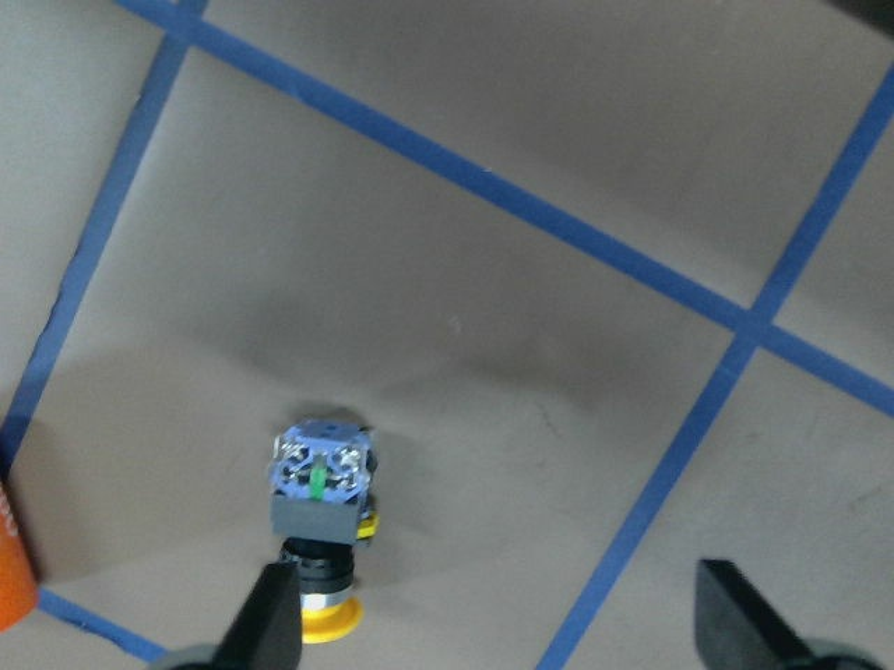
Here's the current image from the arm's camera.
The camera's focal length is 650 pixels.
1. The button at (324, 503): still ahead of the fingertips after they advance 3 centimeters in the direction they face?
yes
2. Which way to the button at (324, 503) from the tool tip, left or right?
left
